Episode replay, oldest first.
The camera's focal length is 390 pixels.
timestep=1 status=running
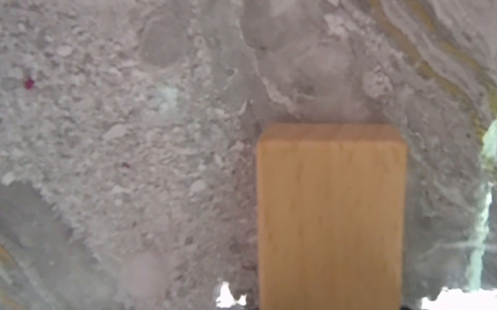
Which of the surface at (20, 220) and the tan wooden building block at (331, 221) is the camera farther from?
surface at (20, 220)
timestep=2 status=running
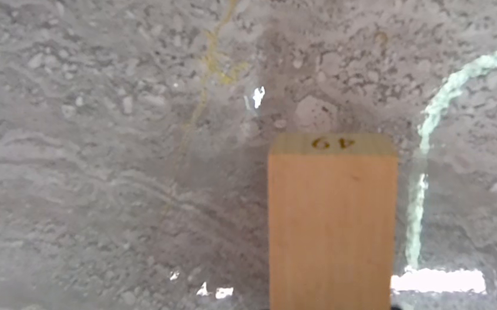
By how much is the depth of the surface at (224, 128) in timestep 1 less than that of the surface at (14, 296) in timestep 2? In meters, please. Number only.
0.024
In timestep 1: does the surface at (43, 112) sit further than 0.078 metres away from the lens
yes
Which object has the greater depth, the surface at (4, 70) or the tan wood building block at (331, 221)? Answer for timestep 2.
surface at (4, 70)
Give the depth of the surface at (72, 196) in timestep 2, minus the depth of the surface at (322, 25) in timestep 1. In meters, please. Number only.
0.026
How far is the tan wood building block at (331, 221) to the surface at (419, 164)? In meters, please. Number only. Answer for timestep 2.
0.034
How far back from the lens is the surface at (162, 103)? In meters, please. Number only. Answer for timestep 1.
0.096
